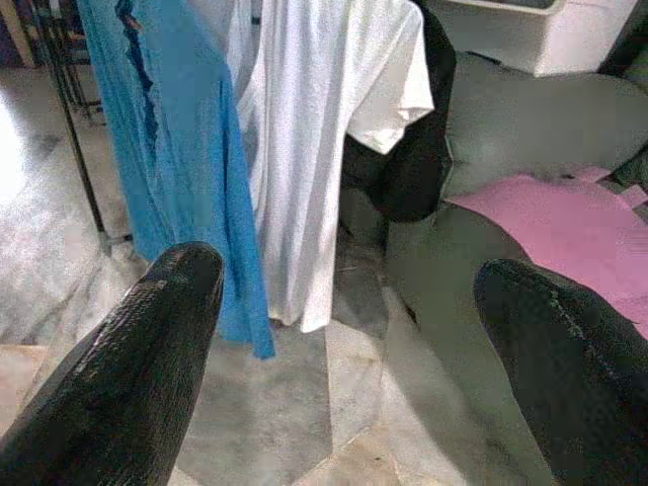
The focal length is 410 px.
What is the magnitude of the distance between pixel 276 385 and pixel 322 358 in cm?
12.3

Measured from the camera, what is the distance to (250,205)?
0.543m

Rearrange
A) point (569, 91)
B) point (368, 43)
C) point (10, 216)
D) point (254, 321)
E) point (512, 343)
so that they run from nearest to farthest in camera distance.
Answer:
point (512, 343), point (368, 43), point (254, 321), point (569, 91), point (10, 216)

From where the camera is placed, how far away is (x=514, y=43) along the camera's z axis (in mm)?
849

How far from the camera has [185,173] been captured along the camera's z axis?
0.564 metres

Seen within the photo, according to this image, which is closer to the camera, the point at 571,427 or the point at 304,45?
the point at 571,427

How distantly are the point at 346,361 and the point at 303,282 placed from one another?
256 mm

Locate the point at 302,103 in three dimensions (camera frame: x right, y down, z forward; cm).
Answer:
(-3.8, -20.8, 61.6)

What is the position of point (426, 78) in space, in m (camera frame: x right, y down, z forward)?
(0.131, -0.218, 0.547)

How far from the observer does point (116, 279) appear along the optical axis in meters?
1.029

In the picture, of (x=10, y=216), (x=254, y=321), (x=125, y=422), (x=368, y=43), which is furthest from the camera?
(x=10, y=216)

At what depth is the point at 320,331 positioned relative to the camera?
100.8 centimetres

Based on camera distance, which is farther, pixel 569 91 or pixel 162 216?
pixel 569 91

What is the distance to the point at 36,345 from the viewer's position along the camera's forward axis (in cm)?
87.6

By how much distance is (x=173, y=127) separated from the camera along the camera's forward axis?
0.536m

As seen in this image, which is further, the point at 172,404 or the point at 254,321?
the point at 254,321

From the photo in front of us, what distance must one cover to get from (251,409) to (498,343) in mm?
844

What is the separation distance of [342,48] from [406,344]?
713 mm

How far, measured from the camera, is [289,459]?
2.600 ft

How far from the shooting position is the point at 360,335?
101.7 centimetres

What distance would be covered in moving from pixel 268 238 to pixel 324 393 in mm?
365

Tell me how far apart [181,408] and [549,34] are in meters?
0.958

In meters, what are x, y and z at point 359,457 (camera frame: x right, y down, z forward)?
(0.064, 0.424, 0.815)
